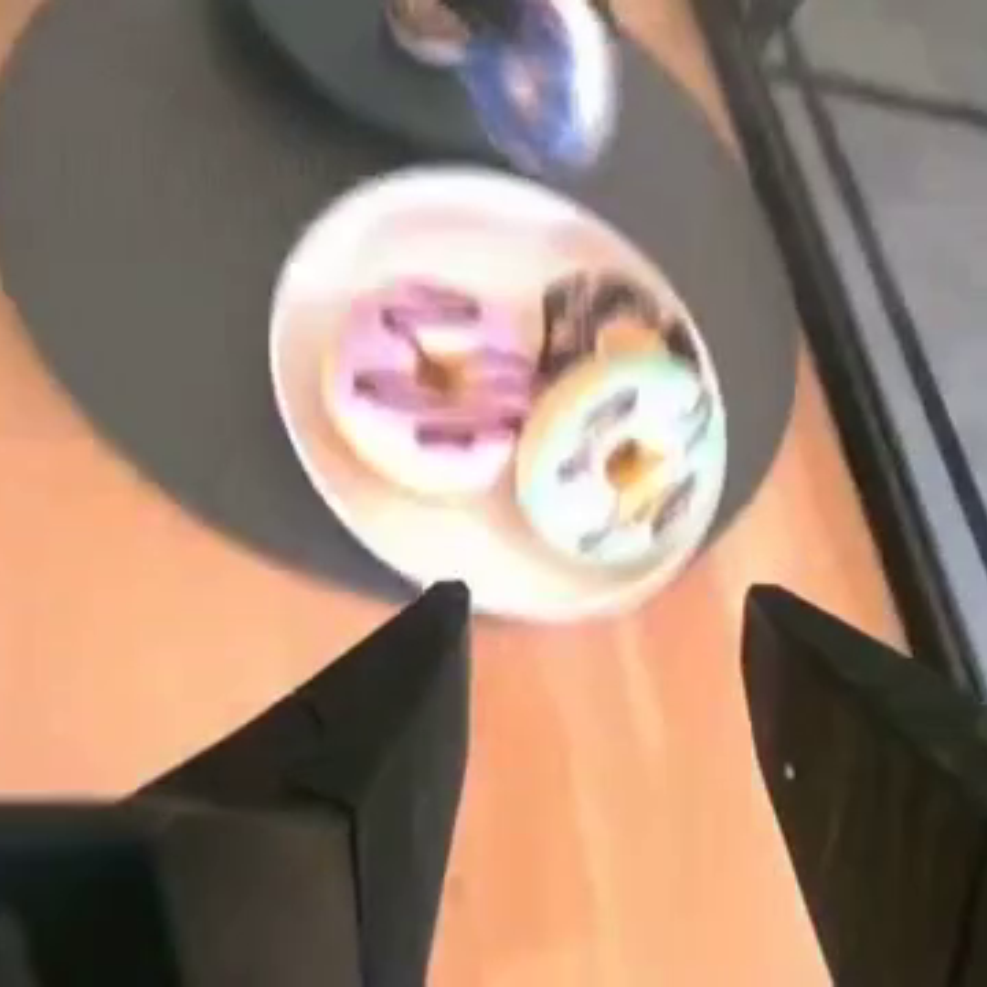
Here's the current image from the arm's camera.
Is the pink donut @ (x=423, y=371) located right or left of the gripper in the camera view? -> Left.
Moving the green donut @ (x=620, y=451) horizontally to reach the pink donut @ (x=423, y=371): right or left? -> Left.
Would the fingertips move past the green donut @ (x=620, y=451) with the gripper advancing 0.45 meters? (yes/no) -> Yes.
